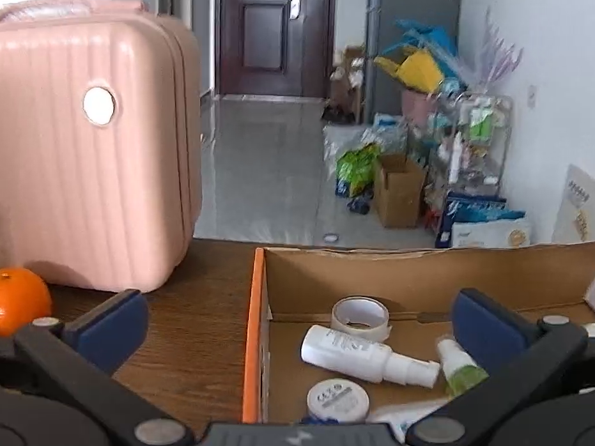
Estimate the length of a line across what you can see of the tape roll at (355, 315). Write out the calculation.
Real size ≈ 4.6 cm
Edges: (332, 308), (389, 325)
Size in pixels = sqrt((389 - 332)^2 + (325 - 308)^2) = 59 px
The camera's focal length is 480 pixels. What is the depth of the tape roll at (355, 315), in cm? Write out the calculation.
Distance from the camera = focal length * real size / size in pixels = 480 * 4.6 / 59 = 37.4 cm
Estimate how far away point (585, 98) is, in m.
1.266
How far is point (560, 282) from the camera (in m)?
0.387
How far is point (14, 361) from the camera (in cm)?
7.9
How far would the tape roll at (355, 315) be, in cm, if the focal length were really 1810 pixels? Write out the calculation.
Distance from the camera = focal length * real size / size in pixels = 1810 * 4.6 / 59 = 141.1 cm
